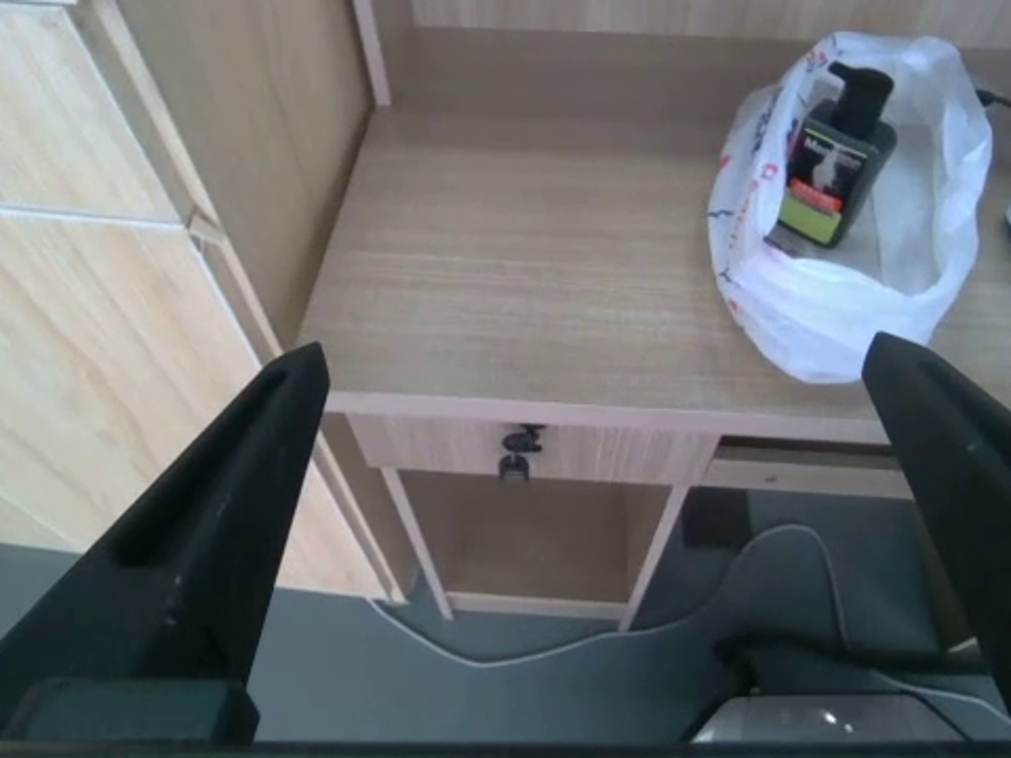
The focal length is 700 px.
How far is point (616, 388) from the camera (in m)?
0.49
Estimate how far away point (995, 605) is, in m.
0.09
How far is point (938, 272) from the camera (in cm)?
47.5
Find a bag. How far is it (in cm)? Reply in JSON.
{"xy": [811, 297], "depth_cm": 43.5}
